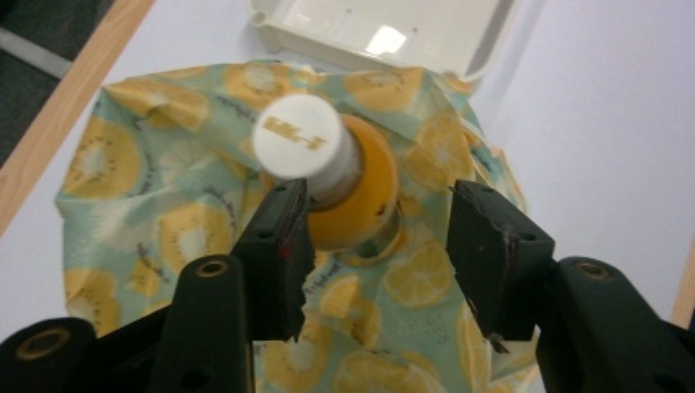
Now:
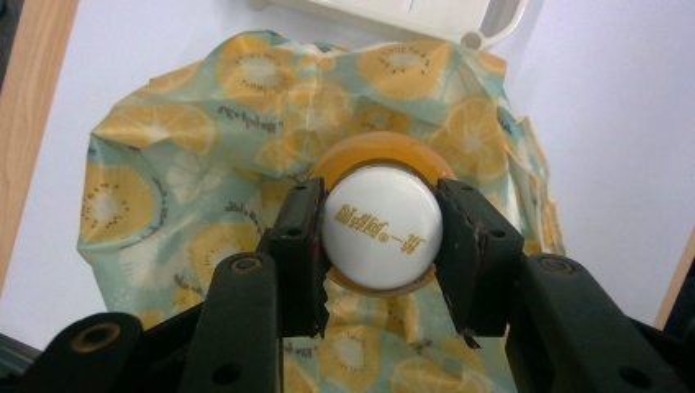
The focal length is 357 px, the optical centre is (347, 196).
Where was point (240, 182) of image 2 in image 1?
[223, 171]
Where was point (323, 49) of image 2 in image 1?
[317, 71]
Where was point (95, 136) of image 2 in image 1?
[105, 92]
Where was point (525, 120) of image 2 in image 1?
[501, 154]
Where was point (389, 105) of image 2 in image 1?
[366, 112]
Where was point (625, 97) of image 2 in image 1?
[593, 150]
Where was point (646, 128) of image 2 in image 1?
[615, 179]
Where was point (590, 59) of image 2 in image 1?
[559, 116]
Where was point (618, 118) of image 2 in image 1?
[588, 168]
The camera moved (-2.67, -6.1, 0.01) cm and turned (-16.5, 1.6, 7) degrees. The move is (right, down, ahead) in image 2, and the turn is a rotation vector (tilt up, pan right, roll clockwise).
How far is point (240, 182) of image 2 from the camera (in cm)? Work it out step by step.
Same point in image 1: (223, 171)
Lens distortion: small
With the camera's turn undone = (223, 171) rotated by (16.5, -1.6, -7) degrees = (195, 80)
Shift in y = 80 - 182 = -102 px
Pixels from centre = 80 - 196 = -116 px
Depth = (focal length × move down - pixels from centre × move ahead) / shift = (357 × (-6.1) - (-116) × 0.01) / (-102) = (-2177.7 - (-1.16)) / (-102) = -2176.54 / (-102) = 21.3 cm
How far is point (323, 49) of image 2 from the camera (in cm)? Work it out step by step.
Same point in image 1: (317, 71)
Lens distortion: small
With the camera's turn undone = (317, 71) rotated by (16.5, -1.6, -7) degrees = (277, -55)
Shift in y = -55 - 49 = -104 px
Pixels from centre = -55 - 196 = -251 px
Depth = (focal length × move down - pixels from centre × move ahead) / shift = (357 × (-6.1) - (-251) × 0.01) / (-104) = (-2177.7 - (-2.51)) / (-104) = -2175.19 / (-104) = 20.9 cm
